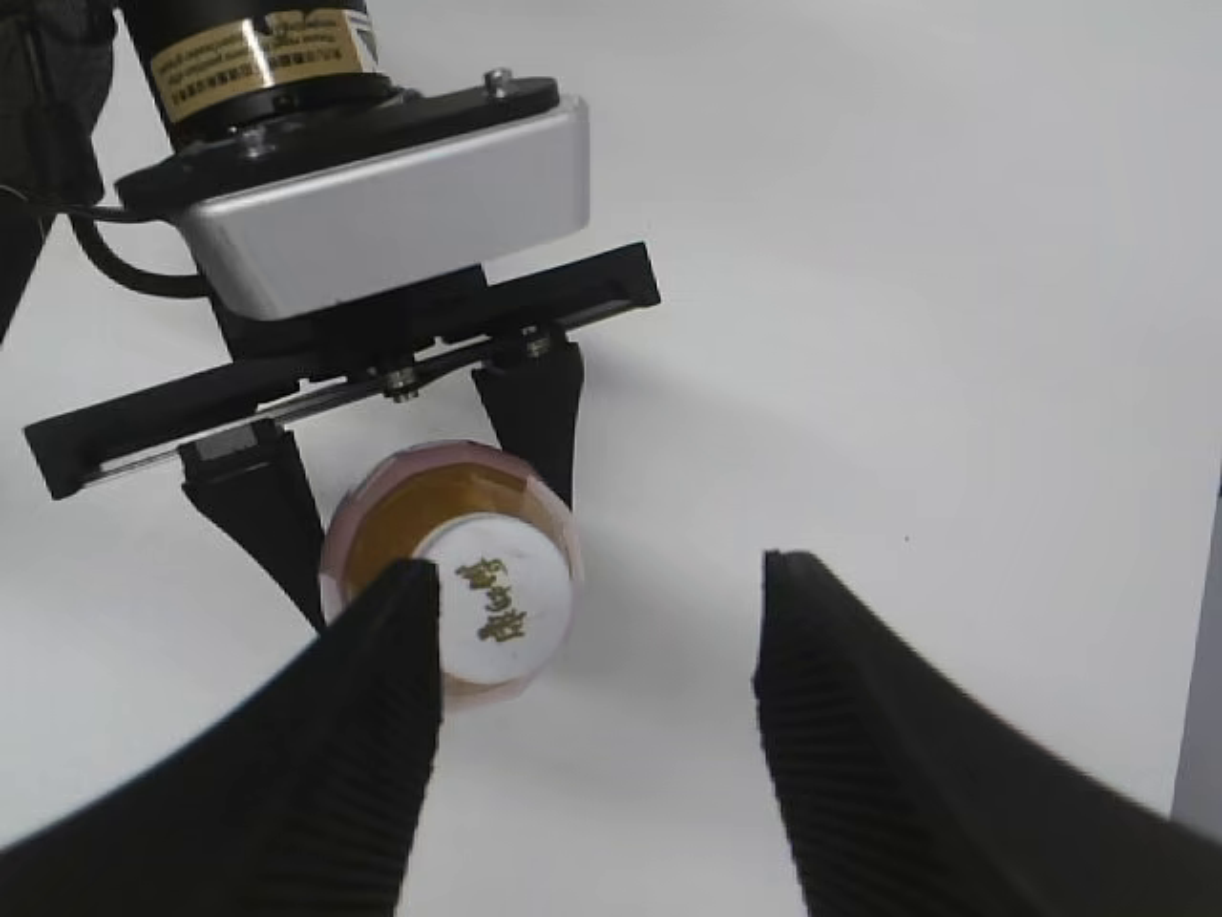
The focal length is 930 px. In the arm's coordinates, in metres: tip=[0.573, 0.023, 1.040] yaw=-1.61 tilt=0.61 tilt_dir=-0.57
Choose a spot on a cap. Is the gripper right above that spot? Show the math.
Cap: at (495, 608)
Where the gripper would land: (518, 593)
Offset right in the image: about -0.004 m
Offset up in the image: about -0.002 m
Image right, in the arm's axes = (cos(yaw), sin(yaw)) = (cos(-1.61), sin(-1.61)) = (-0.039, -0.999)
Image up, in the arm's axes = (-sin(yaw), cos(yaw)) = (0.999, -0.039)
Move = offset right * image right + offset up * image up = -0.004 * (-0.039, -0.999) + (-0.002) * (0.999, -0.039) = (-0.002, 0.004) m
Target = tip + move = (0.573, 0.023) + (-0.002, 0.004) = (0.571, 0.027) m
Distance to move = sqrt((-0.002)^2 + 0.004^2) = 0.004 m
Lined up (within 0.02 m)? 0.004 < 0.02, so yes
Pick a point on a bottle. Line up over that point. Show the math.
Bottle: at (382, 526)
Where the gripper would land: (518, 593)
Offset right in the image: about -0.017 m
Offset up in the image: about 0.010 m
Image right, in the arm's axes = (cos(yaw), sin(yaw)) = (cos(-1.61), sin(-1.61)) = (-0.039, -0.999)
Image up, in the arm's axes = (-sin(yaw), cos(yaw)) = (0.999, -0.039)
Move = offset right * image right + offset up * image up = -0.017 * (-0.039, -0.999) + 0.010 * (0.999, -0.039) = (0.011, 0.017) m
Target = tip + move = (0.573, 0.023) + (0.011, 0.017) = (0.584, 0.040) m
Distance to move = sqrt(0.011^2 + 0.017^2) = 0.02025 m
Lined up already (within 0.02 m)? 0.02025 >= 0.02, so no
